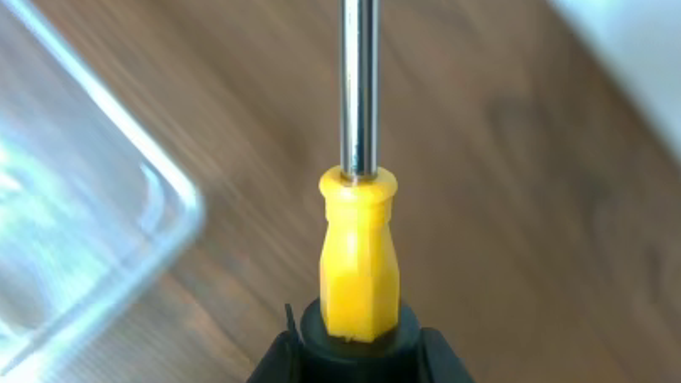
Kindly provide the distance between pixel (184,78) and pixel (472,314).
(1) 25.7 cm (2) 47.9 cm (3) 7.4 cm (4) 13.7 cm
1
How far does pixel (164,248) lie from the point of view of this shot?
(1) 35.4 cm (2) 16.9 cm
1
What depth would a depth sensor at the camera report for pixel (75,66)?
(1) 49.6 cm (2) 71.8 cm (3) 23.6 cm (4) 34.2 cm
4
